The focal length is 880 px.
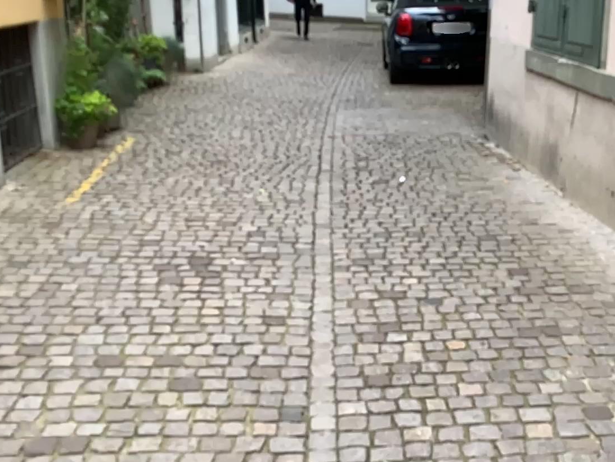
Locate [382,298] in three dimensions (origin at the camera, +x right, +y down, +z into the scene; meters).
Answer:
(0.35, 0.31, 4.08)

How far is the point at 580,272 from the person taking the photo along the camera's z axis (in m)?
4.32

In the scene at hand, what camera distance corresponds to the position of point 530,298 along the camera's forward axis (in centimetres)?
399

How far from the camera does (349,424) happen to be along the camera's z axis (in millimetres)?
2958

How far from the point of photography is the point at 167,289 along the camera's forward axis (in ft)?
13.9

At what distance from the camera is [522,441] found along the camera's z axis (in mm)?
2761

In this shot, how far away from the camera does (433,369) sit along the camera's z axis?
3305mm

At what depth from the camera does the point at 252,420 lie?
3.00 metres

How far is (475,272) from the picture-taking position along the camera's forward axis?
14.4 feet

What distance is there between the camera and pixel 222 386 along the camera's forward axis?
3247 mm

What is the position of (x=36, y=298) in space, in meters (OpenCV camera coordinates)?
(-1.23, 0.31, 4.17)
